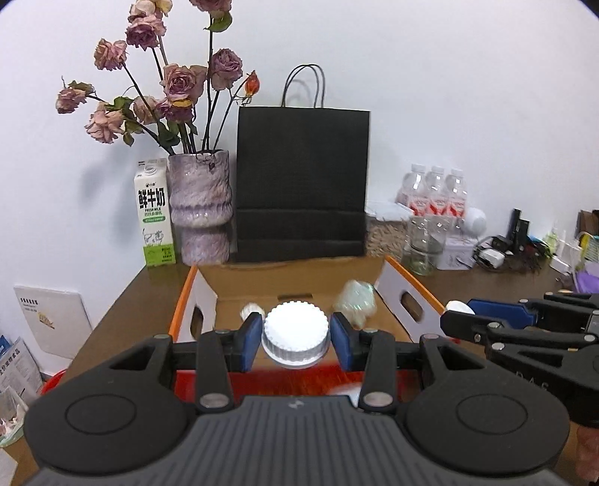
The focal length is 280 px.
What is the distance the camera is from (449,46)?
50.1cm

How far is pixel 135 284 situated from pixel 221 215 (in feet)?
0.75

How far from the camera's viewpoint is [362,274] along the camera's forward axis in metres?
0.48

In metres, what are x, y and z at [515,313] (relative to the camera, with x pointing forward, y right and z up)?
(0.143, 0.147, -0.043)

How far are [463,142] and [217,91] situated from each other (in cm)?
60.9

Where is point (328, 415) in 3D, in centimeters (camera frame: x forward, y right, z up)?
(5.5, 0.7, -3.7)

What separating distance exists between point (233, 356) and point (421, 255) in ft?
1.84

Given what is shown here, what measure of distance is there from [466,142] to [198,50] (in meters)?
0.71

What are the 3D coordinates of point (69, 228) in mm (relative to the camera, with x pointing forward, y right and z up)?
(626, -676, 66)

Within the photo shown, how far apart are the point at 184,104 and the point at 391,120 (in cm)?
46.2

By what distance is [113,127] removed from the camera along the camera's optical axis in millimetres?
364

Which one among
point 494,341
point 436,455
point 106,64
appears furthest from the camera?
point 106,64

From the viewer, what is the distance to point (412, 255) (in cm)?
58.9

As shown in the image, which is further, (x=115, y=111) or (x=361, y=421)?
(x=115, y=111)

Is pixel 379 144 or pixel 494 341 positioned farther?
pixel 379 144

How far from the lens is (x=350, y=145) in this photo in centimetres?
49.7

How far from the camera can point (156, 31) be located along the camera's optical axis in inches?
10.97

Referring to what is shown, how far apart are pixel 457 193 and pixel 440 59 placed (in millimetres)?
361

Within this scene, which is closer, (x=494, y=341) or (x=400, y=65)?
(x=494, y=341)

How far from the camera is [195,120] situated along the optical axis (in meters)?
0.55

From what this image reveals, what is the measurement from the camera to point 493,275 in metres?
0.56

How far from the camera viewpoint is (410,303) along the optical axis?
396 millimetres

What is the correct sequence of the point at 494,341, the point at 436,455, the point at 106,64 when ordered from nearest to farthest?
1. the point at 436,455
2. the point at 494,341
3. the point at 106,64
